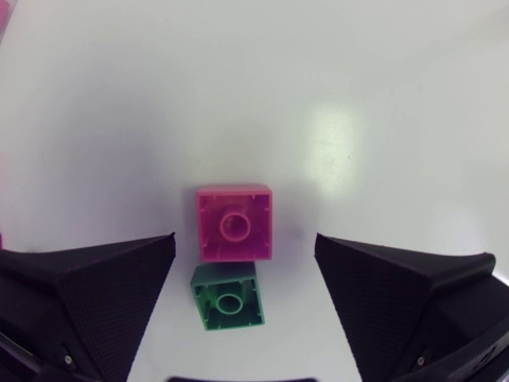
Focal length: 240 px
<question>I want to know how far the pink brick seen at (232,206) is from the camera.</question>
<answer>10.8 cm</answer>
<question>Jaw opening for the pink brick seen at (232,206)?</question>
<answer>3.3 cm</answer>
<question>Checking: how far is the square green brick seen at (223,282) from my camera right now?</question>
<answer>10.7 cm</answer>
